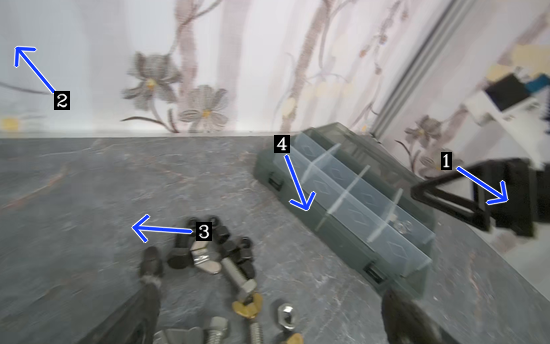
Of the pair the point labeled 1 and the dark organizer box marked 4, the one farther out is the dark organizer box marked 4.
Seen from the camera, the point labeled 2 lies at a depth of 27.8 centimeters.
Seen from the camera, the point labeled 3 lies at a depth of 27.2 centimeters.
